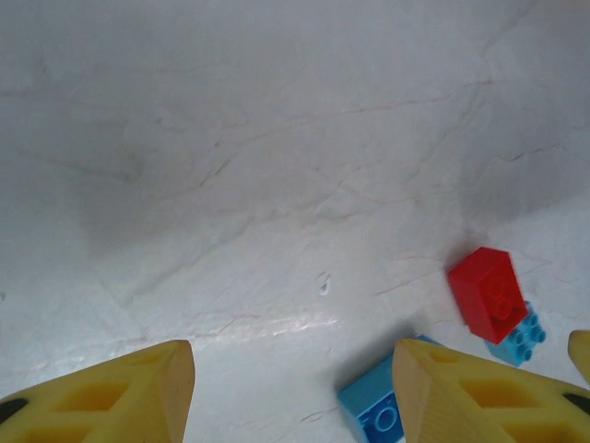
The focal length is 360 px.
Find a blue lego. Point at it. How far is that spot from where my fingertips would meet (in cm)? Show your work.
Where the fingertips would meet: at (292, 359), depth: about 9.3 cm
Blue lego: at (514, 351), depth: about 23.0 cm
Forward = object depth - fingertip depth = 23.0 - 9.3 = 13.7 cm
Right of the fingertips: about 14.3 cm
Down from the fingertips: about 4.7 cm
Straight-line distance = sqrt(forward^2 + right^2 + down^2) = sqrt(13.7^2 + 14.3^2 + 4.7^2) = 20.4 cm
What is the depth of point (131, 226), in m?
0.146
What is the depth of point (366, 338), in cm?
20.2
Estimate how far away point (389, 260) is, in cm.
20.2
